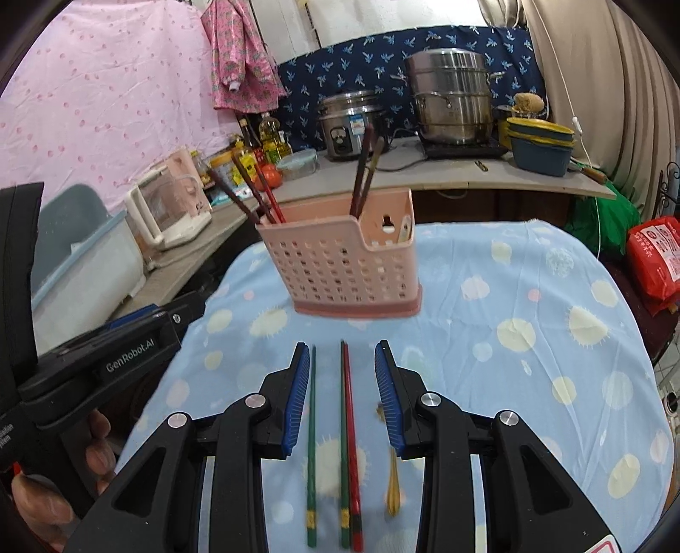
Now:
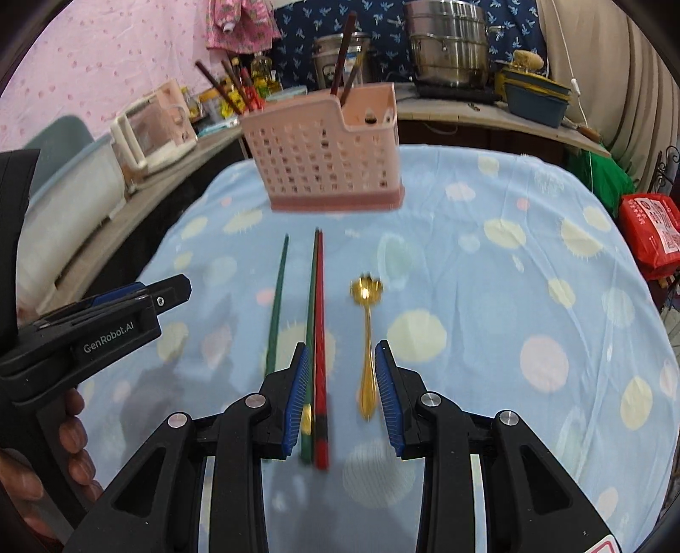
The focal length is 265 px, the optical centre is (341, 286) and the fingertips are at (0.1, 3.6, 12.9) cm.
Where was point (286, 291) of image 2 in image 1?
[318, 406]
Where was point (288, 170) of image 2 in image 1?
[310, 280]
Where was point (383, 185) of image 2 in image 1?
[403, 296]
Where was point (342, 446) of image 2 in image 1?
[373, 536]
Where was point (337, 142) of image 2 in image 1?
[357, 260]
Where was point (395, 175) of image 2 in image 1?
[413, 284]
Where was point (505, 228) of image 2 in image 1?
[516, 329]
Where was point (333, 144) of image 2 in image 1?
[354, 261]
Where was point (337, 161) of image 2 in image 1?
[358, 275]
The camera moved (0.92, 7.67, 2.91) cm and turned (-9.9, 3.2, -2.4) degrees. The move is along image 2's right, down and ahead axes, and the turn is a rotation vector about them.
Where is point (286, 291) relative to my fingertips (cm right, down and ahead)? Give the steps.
Match in image 1: (318, 406)
Lens distortion: too large to triangulate
Depth by eye ≈ 25.2 cm
Right of the camera ≈ -5.4 cm
Down from the camera ≈ 0.5 cm
Offset = (right, down, depth) − fingertips = (-5.4, 0.5, 25.2) − (0.1, 3.6, 12.9) = (-5.5, -3.1, 12.3) cm
Between the fingers? no
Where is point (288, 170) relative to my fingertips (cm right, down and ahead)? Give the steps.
Match in image 1: (310, 280)
Lens distortion: too large to triangulate
Depth by eye ≈ 30.5 cm
Right of the camera ≈ -6.7 cm
Down from the camera ≈ -14.5 cm
Offset = (right, down, depth) − fingertips = (-6.7, -14.5, 30.5) − (0.1, 3.6, 12.9) = (-6.8, -18.1, 17.6) cm
Between the fingers? no
